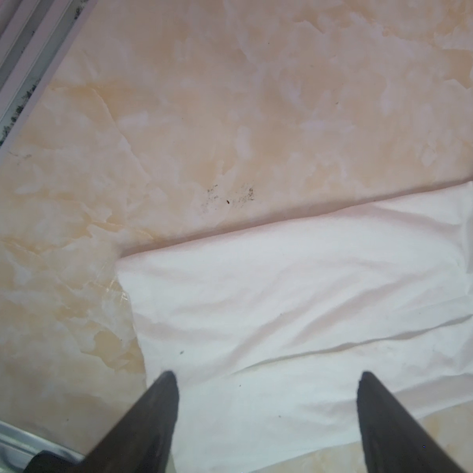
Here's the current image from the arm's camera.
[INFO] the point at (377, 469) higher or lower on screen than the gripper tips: Lower
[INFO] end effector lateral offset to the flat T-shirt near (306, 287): Right: 4.1 centimetres
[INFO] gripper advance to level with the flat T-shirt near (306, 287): 14.8 centimetres
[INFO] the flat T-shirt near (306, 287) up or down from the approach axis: Down
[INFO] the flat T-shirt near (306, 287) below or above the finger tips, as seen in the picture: Above
